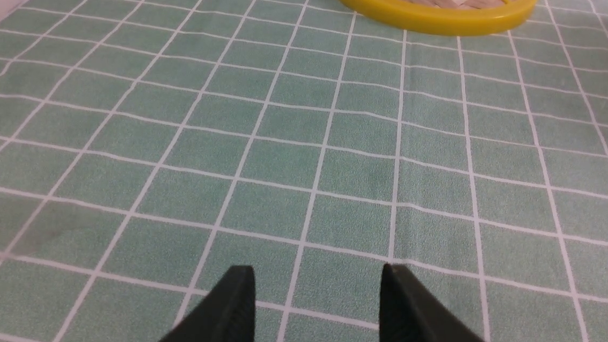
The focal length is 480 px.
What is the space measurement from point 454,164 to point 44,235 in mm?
246

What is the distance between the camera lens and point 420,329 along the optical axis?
0.278 feet

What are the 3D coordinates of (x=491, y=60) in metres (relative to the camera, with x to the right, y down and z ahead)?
(0.160, -0.094, 0.417)

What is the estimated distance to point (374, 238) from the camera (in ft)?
0.882

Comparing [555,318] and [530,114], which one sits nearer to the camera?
[555,318]

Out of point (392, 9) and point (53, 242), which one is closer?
point (53, 242)

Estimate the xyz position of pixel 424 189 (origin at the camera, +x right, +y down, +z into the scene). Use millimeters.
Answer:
(74, 11, 300)

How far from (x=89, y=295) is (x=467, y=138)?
255mm

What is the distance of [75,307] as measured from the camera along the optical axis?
0.226 metres

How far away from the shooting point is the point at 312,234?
26.7 cm

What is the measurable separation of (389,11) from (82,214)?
31.7 cm

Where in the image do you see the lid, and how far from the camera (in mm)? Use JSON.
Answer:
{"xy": [432, 0], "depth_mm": 450}

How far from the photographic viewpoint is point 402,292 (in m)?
0.098

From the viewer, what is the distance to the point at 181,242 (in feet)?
0.843

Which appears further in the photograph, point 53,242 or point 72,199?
point 72,199

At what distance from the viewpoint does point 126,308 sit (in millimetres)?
227

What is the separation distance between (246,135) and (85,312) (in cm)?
14.7

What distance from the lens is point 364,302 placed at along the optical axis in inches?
9.44
